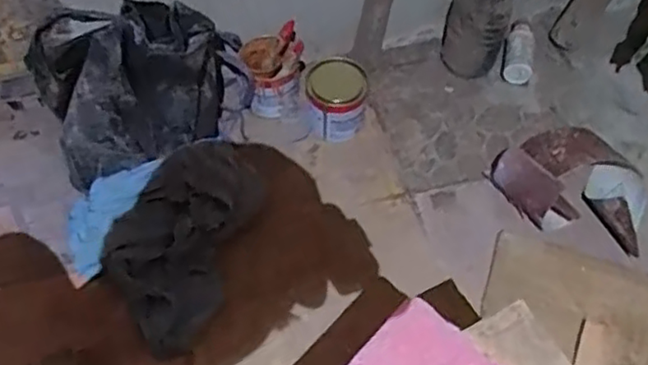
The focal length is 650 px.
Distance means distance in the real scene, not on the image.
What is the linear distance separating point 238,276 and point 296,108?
34.4 cm

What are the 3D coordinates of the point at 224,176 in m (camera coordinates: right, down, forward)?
(-0.156, -0.010, 1.021)

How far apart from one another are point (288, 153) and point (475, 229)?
0.357 metres

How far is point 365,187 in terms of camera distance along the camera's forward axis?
113.8cm

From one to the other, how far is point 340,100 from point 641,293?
1.857 feet

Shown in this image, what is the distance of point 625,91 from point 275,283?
29.98 inches

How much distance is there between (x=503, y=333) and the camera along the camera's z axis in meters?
0.534

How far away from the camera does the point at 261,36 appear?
3.871ft

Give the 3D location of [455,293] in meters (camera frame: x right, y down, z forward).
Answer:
(0.200, 0.169, 0.988)

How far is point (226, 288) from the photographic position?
0.992 meters

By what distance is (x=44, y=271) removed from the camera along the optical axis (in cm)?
102.8

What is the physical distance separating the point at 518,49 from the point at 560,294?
1.561ft

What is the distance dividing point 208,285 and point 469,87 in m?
0.606

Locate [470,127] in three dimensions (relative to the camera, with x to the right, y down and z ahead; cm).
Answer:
(26.7, -10.1, 117.7)

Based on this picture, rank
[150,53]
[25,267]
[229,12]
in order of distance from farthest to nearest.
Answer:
[229,12] > [25,267] > [150,53]

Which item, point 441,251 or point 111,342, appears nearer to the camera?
point 111,342

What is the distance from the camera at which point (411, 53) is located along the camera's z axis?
4.170 ft

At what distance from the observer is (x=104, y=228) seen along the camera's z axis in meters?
1.021

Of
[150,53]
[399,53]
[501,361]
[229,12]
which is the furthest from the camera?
[399,53]

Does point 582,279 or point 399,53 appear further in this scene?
point 399,53

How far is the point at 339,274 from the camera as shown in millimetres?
1015

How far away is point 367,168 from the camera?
1.150m

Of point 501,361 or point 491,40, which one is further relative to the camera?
point 491,40
